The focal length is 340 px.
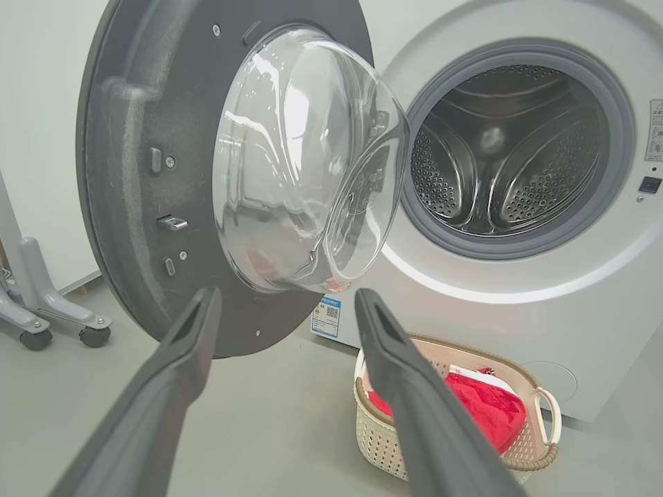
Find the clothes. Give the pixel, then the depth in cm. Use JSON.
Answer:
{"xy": [494, 414], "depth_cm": 52.9}

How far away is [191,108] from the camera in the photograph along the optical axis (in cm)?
23.1

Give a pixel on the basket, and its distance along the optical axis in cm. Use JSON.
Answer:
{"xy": [376, 435], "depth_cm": 48.7}

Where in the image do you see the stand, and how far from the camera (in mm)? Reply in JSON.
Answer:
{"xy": [24, 304], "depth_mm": 704}

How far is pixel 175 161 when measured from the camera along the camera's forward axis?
0.746 feet

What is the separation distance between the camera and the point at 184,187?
0.240 meters

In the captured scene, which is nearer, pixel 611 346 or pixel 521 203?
pixel 611 346

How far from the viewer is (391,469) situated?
0.509 meters

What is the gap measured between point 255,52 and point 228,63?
33 mm

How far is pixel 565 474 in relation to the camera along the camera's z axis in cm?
57.1

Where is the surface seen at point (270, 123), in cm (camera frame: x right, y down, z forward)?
(-4.8, -9.9, 27.0)

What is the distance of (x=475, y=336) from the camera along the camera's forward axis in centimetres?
64.5

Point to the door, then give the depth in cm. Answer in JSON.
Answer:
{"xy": [141, 206], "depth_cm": 21.1}

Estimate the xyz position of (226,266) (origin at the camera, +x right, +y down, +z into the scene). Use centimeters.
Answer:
(-9.6, 1.7, 30.5)

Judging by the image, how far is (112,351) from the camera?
2.246 ft

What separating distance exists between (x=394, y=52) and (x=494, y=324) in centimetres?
48.1

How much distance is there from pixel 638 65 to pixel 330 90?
1.356 feet

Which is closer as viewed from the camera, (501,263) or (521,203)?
(501,263)

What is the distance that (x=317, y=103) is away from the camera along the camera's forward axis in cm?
29.7

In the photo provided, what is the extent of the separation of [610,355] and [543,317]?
12.0cm

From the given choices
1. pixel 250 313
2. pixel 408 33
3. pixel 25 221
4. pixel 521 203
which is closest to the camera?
pixel 250 313
